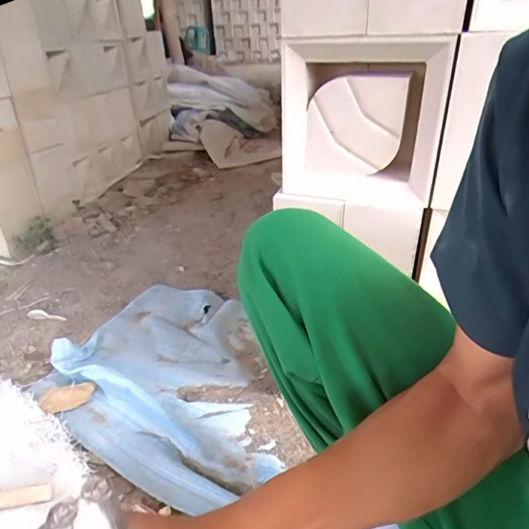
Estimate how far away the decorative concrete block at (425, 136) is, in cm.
56.5
